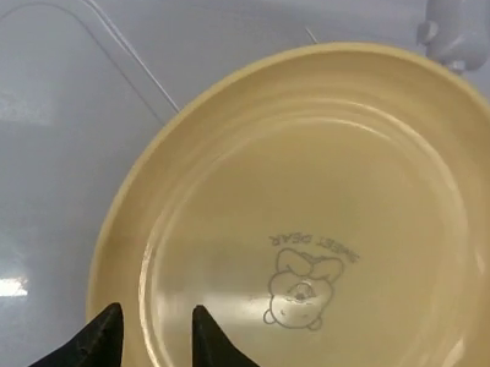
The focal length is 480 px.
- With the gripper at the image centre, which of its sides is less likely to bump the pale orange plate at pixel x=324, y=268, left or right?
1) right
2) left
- 2
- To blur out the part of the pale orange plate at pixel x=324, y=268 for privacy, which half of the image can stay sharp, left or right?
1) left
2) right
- 1
